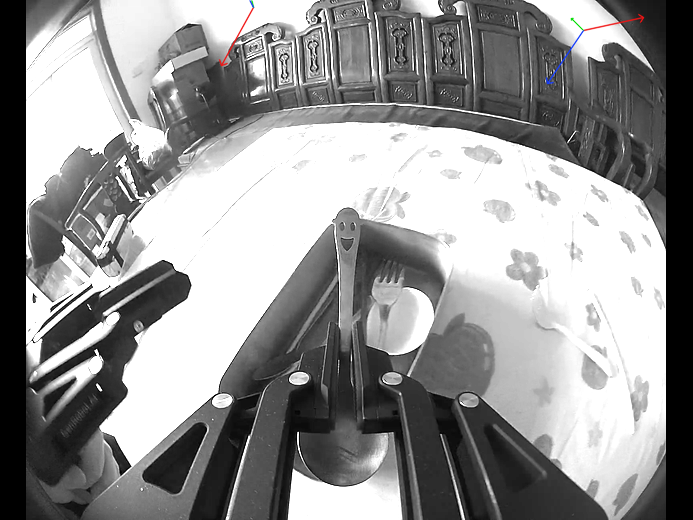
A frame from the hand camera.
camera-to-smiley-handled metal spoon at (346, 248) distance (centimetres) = 15
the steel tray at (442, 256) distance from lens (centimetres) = 20
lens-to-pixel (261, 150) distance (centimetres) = 55
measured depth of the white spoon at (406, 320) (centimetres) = 19
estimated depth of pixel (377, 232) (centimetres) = 23
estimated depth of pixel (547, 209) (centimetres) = 26
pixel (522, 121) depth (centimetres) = 70
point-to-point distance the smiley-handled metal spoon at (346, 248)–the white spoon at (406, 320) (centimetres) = 9
